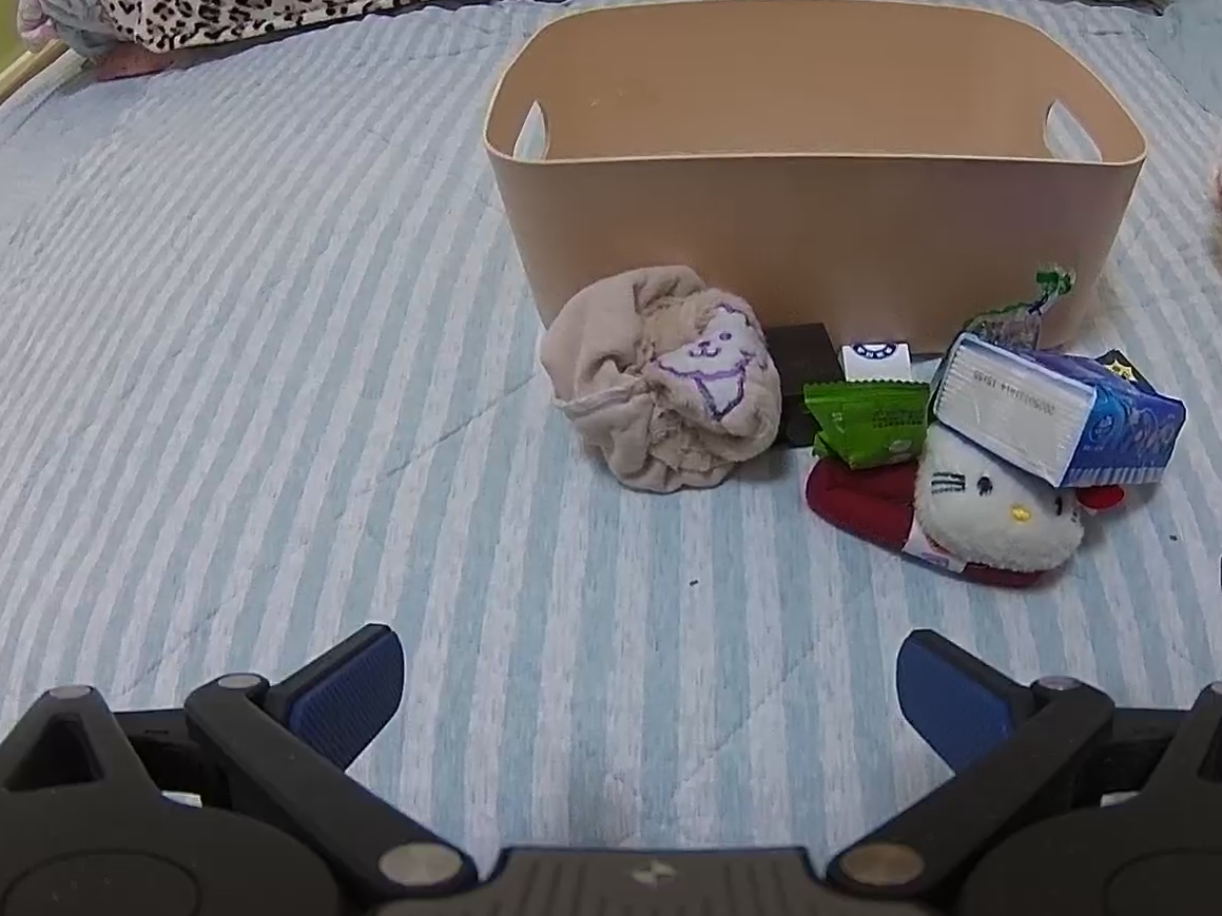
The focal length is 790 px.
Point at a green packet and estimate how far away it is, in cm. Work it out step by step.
Pixel: (869, 418)
Edge pixels: (816, 425), (928, 425)
Apparent size = 928 - 816 = 112 px
Actual size ≈ 4.2 cm
Depth = focal length · actual size / apparent size = 790 · 4.2 / 112 = 29.6 cm
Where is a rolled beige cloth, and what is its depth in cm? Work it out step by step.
Pixel: (663, 392)
Edge pixels: (622, 272), (705, 488)
Apparent size = √((705 - 622)² + (488 - 272)²) = 231 px
Actual size ≈ 9.3 cm
Depth = focal length · actual size / apparent size = 790 · 9.3 / 231 = 31.8 cm
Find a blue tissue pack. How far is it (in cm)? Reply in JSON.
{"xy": [1064, 418], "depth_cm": 24.0}
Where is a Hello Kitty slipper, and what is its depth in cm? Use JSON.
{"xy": [980, 519], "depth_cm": 26.4}
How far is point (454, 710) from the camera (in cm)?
26.8
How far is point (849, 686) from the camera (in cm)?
26.6
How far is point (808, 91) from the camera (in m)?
0.45
